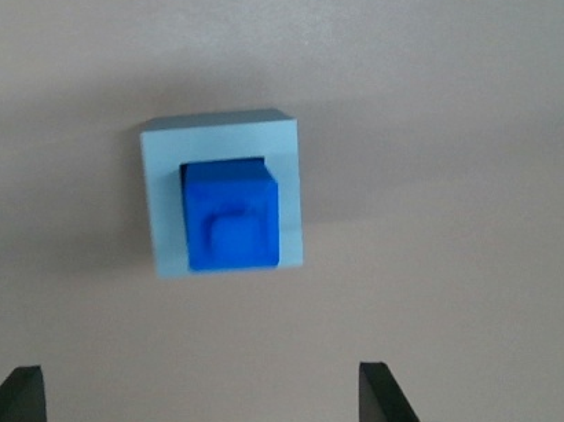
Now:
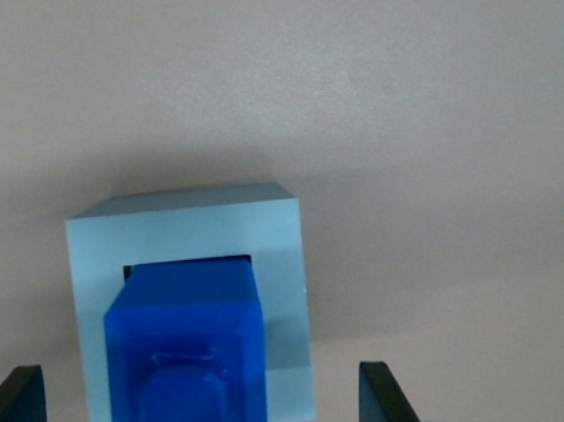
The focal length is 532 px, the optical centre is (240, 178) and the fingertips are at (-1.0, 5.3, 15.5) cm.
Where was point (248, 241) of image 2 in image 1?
[262, 148]
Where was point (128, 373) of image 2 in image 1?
[200, 220]
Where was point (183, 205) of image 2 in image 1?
[217, 123]
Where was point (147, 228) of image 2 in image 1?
[196, 139]
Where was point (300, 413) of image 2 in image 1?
[294, 258]
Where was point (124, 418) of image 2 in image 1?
[198, 245]
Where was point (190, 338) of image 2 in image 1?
[237, 200]
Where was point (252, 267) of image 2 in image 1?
[265, 165]
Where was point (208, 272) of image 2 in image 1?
[239, 167]
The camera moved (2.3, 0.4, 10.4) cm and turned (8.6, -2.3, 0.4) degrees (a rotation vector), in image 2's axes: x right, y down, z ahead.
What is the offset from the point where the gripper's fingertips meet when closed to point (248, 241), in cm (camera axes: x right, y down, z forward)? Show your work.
Match in image 1: (262, 148)
Lens distortion: small
With the camera's turn undone = (262, 148) rotated by (-8.6, 2.3, -0.4) degrees = (284, 228)
Disparity in x = 284 - 248 = 36 px
Pixels from centre = 284 - 240 = 44 px
Depth = (focal length × move right - pixels from centre × move ahead) / disparity = (532 × 2.3 - 44 × 10.4) / 36 = (1223.6 - 457.6) / 36 = 766 / 36 = 21.3 cm
Right of the camera = (x - centre x) × depth / focal length = (248 - 240) × 21.3 / 532 = 0.3 cm
Down from the camera = (y - centre y) × depth / focal length = (241 - 178) × 21.3 / 532 = 2.5 cm
Offset = (right, down, depth) - fingertips = (0.3, 2.5, 21.3) - (-1.0, 5.3, 15.5) = (1.3, -2.8, 5.8) cm
Between the fingers? no
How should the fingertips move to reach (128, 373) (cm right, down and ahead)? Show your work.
Match in image 1: (200, 220)
Lens distortion: small
With the camera's turn undone = (200, 220) rotated by (-8.6, 2.3, -0.4) degrees = (221, 302)
Disparity in x = 221 - 128 = 93 px
Pixels from centre = 221 - 240 = -19 px
Depth = (focal length × move right - pixels from centre × move ahead) / disparity = (532 × 2.3 - (-19) × 10.4) / 93 = (1223.6 - (-197.6)) / 93 = 1421.2 / 93 = 15.3 cm
Right of the camera = (x - centre x) × depth / focal length = (128 - 240) × 15.3 / 532 = -3.2 cm
Down from the camera = (y - centre y) × depth / focal length = (373 - 178) × 15.3 / 532 = 5.6 cm
Offset = (right, down, depth) - fingertips = (-3.2, 5.6, 15.3) - (-1.0, 5.3, 15.5) = (-2.2, 0.3, -0.2) cm
Between the fingers? maybe
